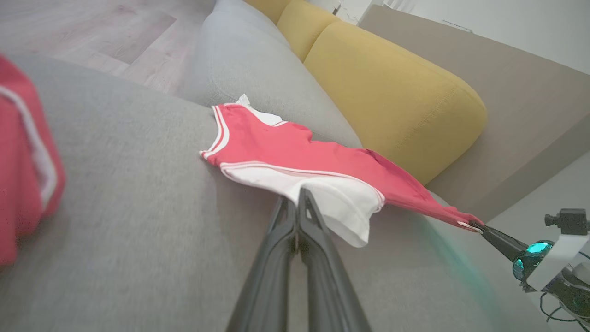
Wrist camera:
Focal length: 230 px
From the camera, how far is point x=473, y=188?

about 80 centimetres

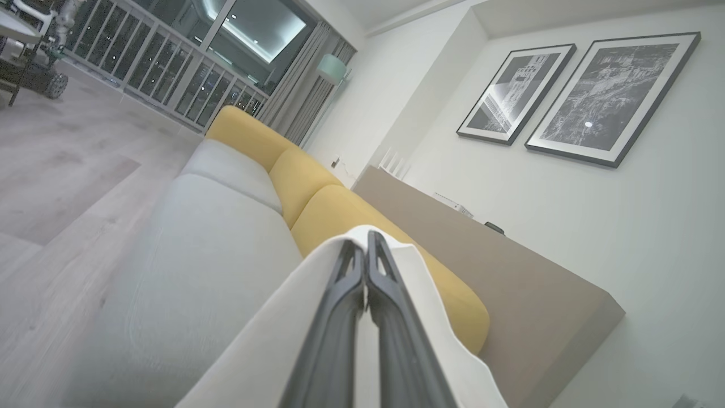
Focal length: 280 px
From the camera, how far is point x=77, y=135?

about 172 centimetres

